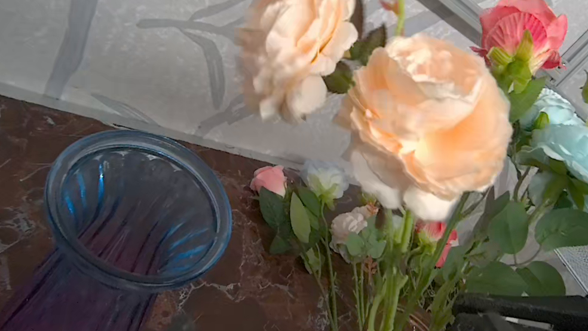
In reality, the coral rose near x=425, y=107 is 6.8cm wide.
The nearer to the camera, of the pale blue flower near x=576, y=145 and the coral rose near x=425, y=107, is the coral rose.
